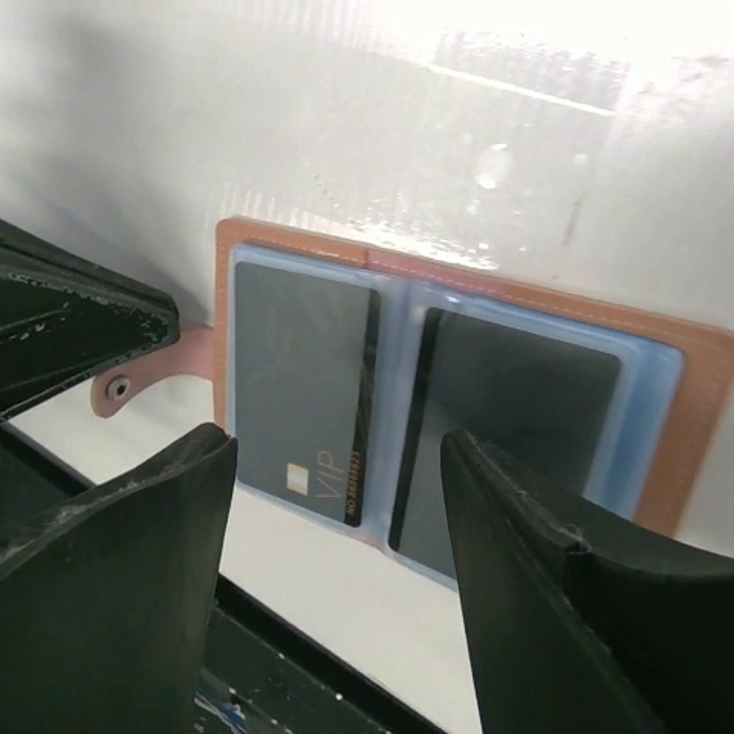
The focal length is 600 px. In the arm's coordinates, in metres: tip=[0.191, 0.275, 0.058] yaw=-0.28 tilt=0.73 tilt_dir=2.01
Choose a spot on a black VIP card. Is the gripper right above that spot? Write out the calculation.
Black VIP card: at (305, 328)
Spot straight below the gripper: (406, 385)
Error right in the picture ≈ -0.036 m
Error up in the picture ≈ 0.014 m
Picture right, in the arm's axes = (cos(yaw), sin(yaw)) = (cos(-0.28), sin(-0.28)) = (0.961, -0.276)
Picture up, in the arm's axes = (-sin(yaw), cos(yaw)) = (0.276, 0.961)
Move = error right × picture right + error up × picture up = -0.036 × (0.961, -0.276) + 0.014 × (0.276, 0.961) = (-0.031, 0.023) m
Target = tip + move = (0.191, 0.275) + (-0.031, 0.023) = (0.160, 0.298) m
Length of the move = √((-0.031)² + 0.023²) = 0.039 m
Lined up (within 0.02 m)? 0.039 ≥ 0.02, so no
